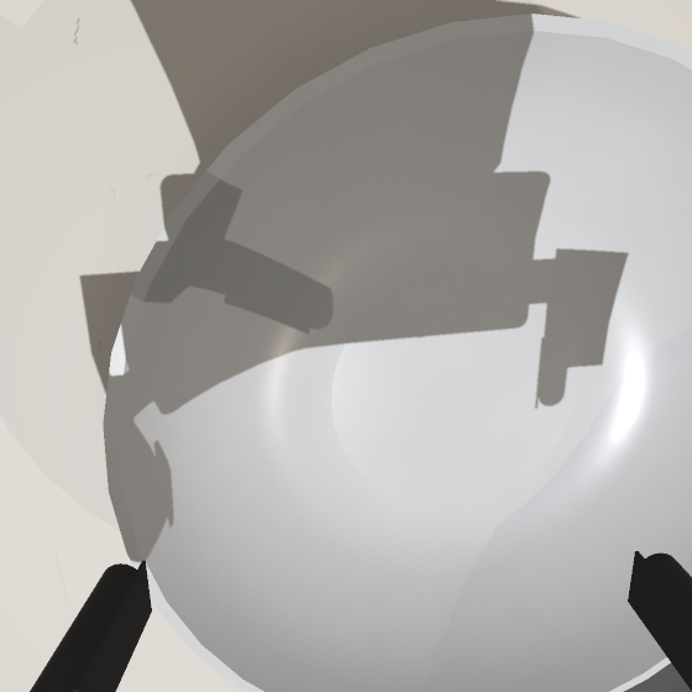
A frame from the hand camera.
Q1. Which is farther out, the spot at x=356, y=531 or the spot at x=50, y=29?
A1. The spot at x=356, y=531.

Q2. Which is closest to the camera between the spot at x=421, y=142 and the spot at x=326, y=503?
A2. The spot at x=421, y=142.

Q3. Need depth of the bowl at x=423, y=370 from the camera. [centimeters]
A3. 16.8 centimeters.

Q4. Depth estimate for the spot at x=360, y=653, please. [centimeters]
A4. 16.8 centimeters.

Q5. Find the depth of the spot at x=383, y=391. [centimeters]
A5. 16.9 centimeters.

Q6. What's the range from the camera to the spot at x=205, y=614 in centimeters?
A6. 14.4 centimeters.

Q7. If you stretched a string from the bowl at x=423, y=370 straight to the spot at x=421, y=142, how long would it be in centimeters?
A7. 6.7 centimeters.

